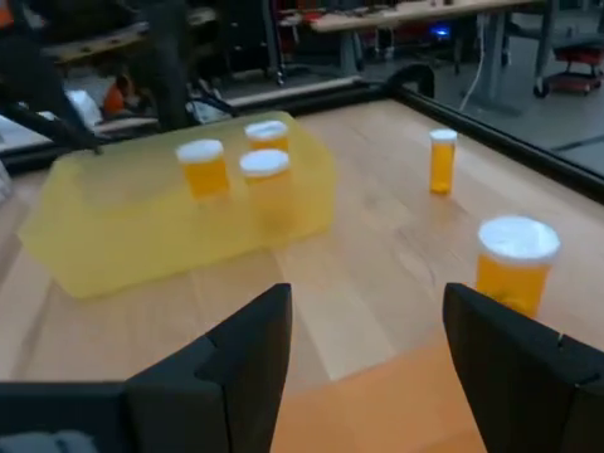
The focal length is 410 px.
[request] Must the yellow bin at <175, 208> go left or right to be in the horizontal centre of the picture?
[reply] Right.
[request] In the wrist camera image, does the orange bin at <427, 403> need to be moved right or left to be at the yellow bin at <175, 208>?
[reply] Left.
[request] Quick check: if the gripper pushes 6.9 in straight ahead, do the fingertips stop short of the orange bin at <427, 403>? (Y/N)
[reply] N.
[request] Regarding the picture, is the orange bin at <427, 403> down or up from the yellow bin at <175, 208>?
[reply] Down.
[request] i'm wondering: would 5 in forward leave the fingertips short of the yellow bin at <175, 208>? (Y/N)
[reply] Y.
